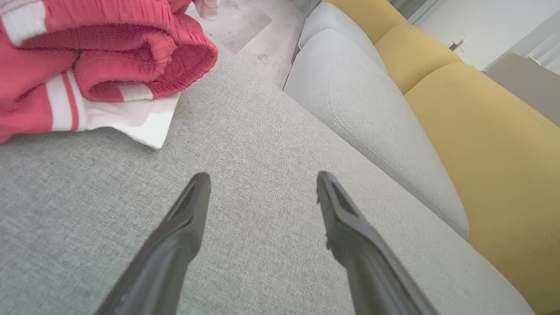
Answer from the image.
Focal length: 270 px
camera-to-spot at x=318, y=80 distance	80.6 cm
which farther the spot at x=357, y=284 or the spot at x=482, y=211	the spot at x=482, y=211
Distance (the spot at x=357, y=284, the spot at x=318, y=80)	78.3 cm
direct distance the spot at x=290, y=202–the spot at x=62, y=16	18.8 cm
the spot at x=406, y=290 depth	6.3 cm
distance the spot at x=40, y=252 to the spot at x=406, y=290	14.2 cm
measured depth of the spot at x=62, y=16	11.6 cm
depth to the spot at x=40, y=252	10.7 cm
